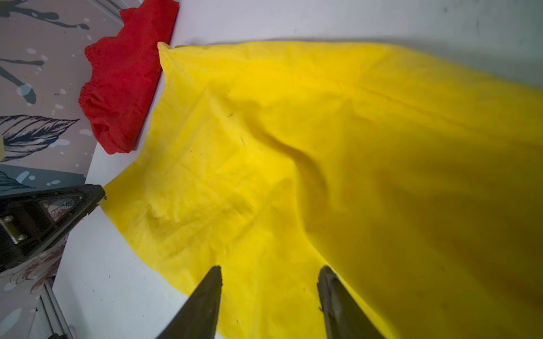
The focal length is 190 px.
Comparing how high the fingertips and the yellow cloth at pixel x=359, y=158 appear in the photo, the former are lower.
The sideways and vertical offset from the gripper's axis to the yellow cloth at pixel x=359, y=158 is 0.073 m right and 0.024 m up.
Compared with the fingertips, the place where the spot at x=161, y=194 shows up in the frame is higher.
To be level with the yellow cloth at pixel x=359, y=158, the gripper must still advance 0.078 m.
